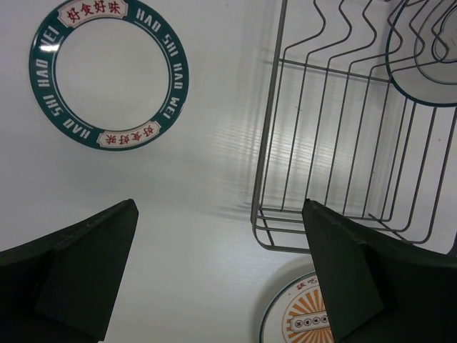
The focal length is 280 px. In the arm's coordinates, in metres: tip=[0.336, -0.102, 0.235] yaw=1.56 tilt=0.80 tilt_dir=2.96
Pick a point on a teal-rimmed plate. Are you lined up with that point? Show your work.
Teal-rimmed plate: pixel (107, 71)
Where the gripper would land, going straight down: (196, 171)
Offset right in the image: about -0.105 m
Offset up in the image: about 0.125 m
Image right, in the arm's axes = (cos(yaw), sin(yaw)) = (cos(1.56), sin(1.56)) = (0.011, 1.000)
Image up, in the arm's axes = (-sin(yaw), cos(yaw)) = (-1.000, 0.011)
Move = offset right * image right + offset up * image up = -0.105 * (0.011, 1.000) + 0.125 * (-1.000, 0.011) = (-0.126, -0.104) m
Target = tip + move = (0.336, -0.102) + (-0.126, -0.104) = (0.210, -0.206) m
Length of the move = sqrt((-0.126)^2 + (-0.104)^2) = 0.163 m
Lined up (within 0.02 m)? 0.163 >= 0.02, so no
